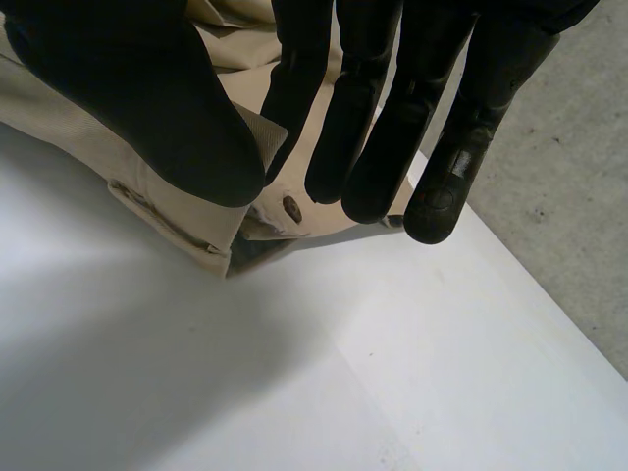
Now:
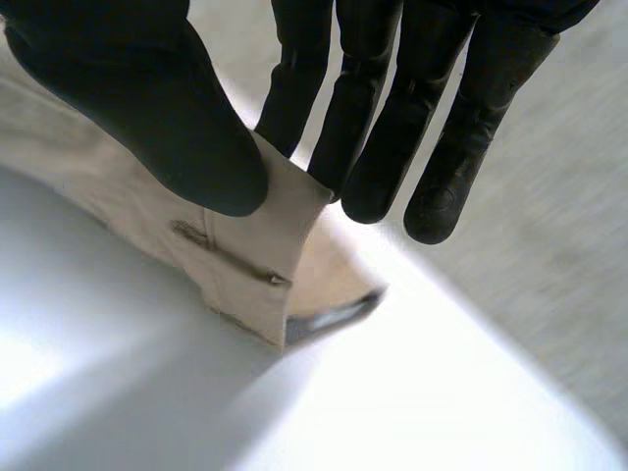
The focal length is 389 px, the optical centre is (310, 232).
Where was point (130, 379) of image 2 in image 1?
[311, 298]
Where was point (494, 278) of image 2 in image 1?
[601, 284]
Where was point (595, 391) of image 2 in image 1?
out of view
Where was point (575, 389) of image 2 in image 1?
out of view
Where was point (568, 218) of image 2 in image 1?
out of view
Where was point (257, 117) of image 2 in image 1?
hidden
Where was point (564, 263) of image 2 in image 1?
out of view
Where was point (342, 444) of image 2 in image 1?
[478, 403]
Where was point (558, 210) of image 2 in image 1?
out of view
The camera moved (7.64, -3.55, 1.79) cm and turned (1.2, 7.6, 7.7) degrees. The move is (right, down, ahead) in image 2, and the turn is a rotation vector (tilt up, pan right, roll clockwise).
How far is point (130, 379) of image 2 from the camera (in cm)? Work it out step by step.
Match in image 1: (311, 298)
Lens distortion: small
Corrected for the turn = (311, 298) rotated by (-1.2, -7.6, -7.7) degrees = (269, 310)
Shift in x = 269 - 130 = 139 px
Pixels from centre = 269 - 310 = -41 px
Depth = (focal length × move right - pixels from centre × move ahead) / shift = (389 × 7.64 - (-41) × 1.79) / 139 = (2971.96 - (-73.39)) / 139 = 3045.35 / 139 = 21.9 cm
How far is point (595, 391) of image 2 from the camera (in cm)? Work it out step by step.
Match in image 1: out of view, so can't triangulate
Depth ≈ 58.7 cm
